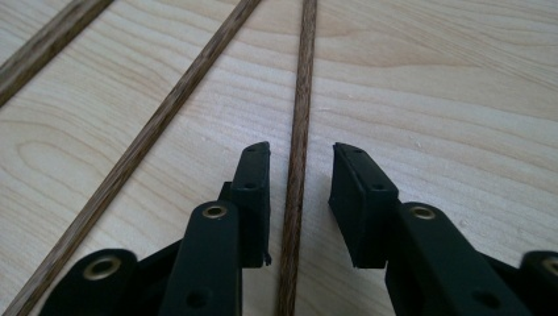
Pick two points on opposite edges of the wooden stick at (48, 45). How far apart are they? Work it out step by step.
Actual size ≈ 1.4 cm
Endpoints: (37, 33), (56, 53)
Size in pixels = sqrt((56 - 37)^2 + (53 - 33)^2) = 28 px
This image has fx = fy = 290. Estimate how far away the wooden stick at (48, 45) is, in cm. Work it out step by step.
Distance from the camera = focal length * actual size / size in pixels = 290 * 1.4 / 28 = 14.5 cm
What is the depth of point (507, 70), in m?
0.135
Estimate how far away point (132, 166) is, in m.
0.118
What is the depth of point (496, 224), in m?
0.106
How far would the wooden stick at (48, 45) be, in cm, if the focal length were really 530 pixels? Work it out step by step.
Distance from the camera = focal length * actual size / size in pixels = 530 * 1.4 / 28 = 26.5 cm
